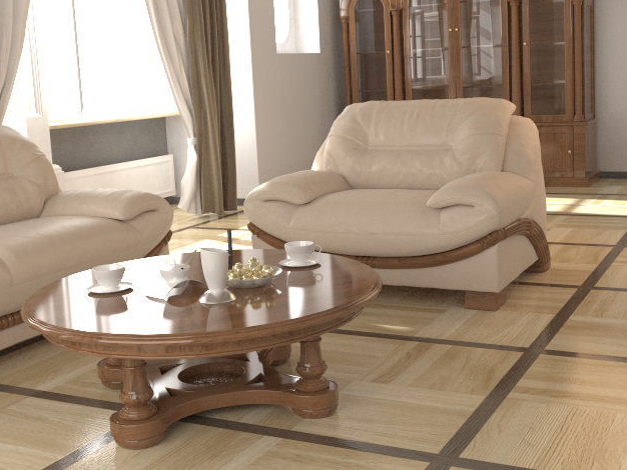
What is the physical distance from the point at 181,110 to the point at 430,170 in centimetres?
279

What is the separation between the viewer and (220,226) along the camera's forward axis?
253 inches

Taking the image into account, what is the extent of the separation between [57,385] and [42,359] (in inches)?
13.7

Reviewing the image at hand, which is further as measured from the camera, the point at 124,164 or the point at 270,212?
the point at 124,164

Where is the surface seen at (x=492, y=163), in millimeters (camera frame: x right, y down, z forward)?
(873, -350, 4313)

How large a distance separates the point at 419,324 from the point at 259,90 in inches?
155

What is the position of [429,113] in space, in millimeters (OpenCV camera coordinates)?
(597, -628, 4551)

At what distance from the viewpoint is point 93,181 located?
669 cm

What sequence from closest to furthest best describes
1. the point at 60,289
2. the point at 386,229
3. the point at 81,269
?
the point at 60,289 < the point at 81,269 < the point at 386,229

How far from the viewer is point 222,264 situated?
2.71 m

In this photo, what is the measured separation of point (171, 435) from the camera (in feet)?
8.97

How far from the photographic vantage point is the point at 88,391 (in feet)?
10.3

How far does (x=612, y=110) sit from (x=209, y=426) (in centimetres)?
606

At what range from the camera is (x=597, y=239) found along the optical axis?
5.28 metres

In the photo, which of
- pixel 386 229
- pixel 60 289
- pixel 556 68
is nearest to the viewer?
pixel 60 289

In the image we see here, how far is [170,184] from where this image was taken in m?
7.54

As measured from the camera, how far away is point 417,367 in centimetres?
322

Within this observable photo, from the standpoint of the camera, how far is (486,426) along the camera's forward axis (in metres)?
2.67

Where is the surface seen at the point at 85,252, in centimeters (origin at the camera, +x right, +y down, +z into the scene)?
(-96, 7, 375)

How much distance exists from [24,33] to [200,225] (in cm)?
193

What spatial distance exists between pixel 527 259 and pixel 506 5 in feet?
12.8

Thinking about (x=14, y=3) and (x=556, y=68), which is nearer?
(x=14, y=3)
